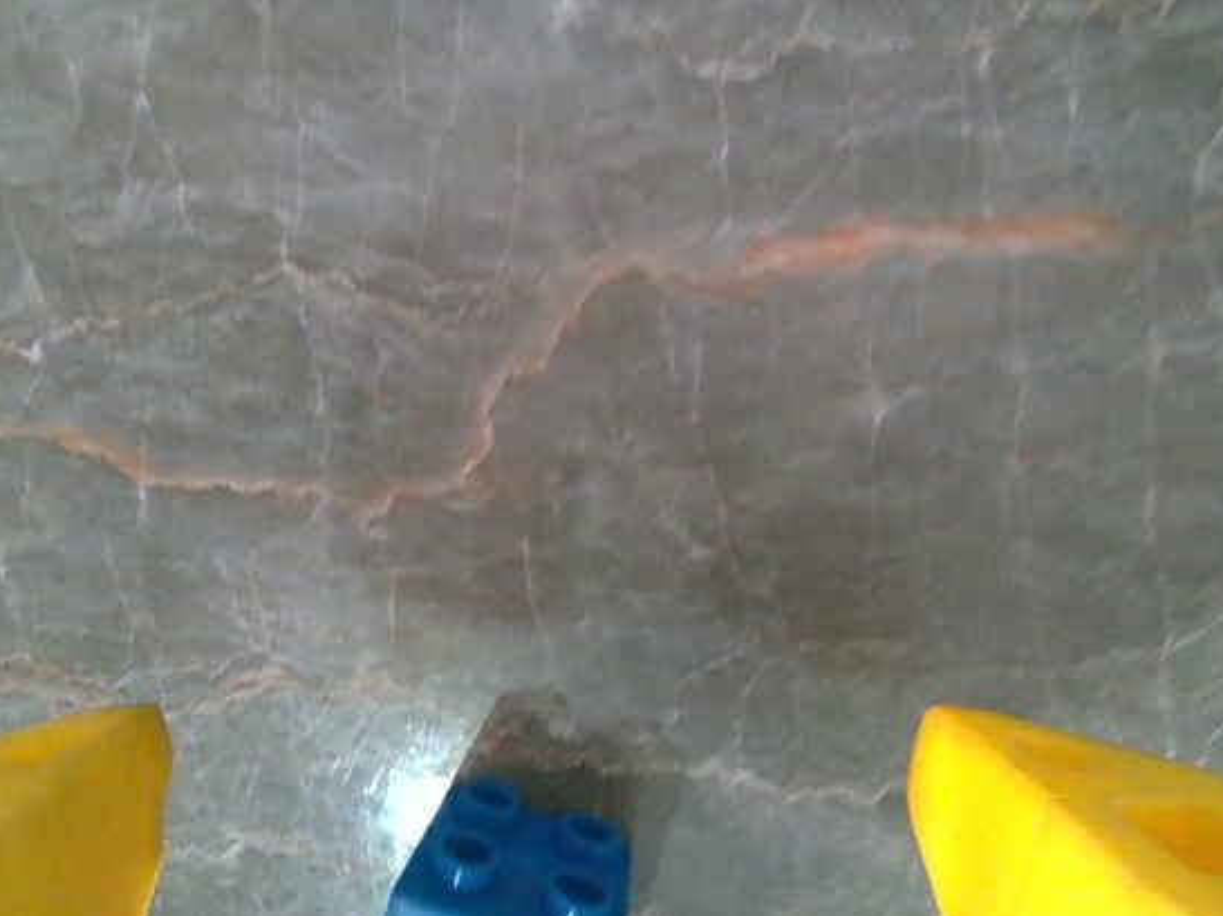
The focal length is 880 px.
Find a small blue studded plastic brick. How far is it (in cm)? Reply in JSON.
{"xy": [502, 885], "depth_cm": 12.2}
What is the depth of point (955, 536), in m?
0.13
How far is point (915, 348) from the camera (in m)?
0.13
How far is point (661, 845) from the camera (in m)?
0.14
